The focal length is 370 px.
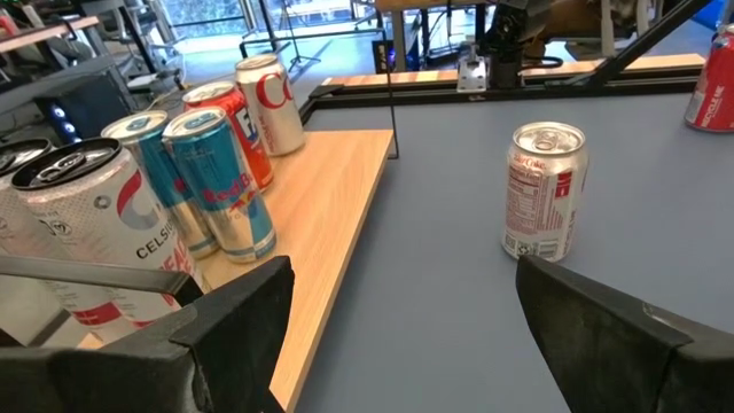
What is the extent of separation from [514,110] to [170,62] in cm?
391.1

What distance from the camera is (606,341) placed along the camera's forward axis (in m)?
0.07

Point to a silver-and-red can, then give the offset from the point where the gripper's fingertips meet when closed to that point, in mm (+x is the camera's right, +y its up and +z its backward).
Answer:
(545,188), offset (133, 37, -194)

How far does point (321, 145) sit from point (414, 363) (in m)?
0.35

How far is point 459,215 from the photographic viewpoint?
1.510 feet

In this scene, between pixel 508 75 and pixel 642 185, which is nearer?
pixel 642 185

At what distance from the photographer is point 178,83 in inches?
130.77

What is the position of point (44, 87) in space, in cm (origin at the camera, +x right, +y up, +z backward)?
(-241.0, 90.4, -271.6)

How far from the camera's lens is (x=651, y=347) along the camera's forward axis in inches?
2.40

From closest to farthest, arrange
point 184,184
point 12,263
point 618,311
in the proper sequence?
point 618,311
point 12,263
point 184,184

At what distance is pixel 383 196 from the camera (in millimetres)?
513

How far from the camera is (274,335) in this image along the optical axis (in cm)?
9.1

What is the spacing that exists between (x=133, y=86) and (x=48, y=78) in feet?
1.97

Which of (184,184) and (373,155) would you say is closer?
(184,184)

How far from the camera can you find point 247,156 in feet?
1.36

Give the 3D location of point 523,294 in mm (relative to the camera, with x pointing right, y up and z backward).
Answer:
(42, -23, -103)

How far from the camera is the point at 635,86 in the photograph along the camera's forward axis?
654 mm

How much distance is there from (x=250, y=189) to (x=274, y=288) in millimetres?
252
